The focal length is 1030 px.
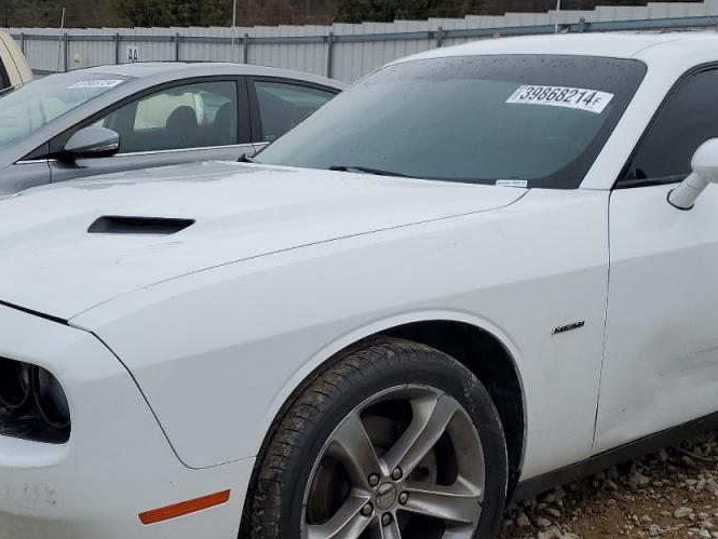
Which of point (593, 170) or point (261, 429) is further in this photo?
point (593, 170)

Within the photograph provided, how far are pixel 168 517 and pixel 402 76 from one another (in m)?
2.27

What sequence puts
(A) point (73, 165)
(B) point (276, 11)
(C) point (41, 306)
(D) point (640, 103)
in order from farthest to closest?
(B) point (276, 11)
(A) point (73, 165)
(D) point (640, 103)
(C) point (41, 306)

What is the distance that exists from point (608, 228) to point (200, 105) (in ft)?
11.6

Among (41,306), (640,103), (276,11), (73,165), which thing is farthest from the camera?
(276,11)

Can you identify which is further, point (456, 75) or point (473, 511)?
point (456, 75)

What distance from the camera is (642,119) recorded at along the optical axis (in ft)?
10.3

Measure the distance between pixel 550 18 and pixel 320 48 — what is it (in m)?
5.49

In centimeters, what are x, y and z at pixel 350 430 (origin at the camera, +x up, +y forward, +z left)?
(-38, 240, 2)

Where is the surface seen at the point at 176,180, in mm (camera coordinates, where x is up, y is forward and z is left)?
(279, 3349, 580)

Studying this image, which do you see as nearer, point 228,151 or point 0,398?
point 0,398

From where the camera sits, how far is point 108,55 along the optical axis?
2844 cm

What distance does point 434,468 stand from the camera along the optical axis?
2.70m

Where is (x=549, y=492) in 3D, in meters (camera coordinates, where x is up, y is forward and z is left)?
(-0.77, 3.48, -0.66)

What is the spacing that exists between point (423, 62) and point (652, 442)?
171 centimetres

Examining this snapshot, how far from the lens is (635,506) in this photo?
345 centimetres

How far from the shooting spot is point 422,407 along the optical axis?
2.55 metres

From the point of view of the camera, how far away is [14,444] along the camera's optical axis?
218 centimetres

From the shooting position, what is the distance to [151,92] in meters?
5.77

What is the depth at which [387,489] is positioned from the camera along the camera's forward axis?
8.26 ft

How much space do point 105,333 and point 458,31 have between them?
16.8 meters

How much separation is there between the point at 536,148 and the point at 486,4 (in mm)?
34206

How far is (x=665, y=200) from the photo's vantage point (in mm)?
3073
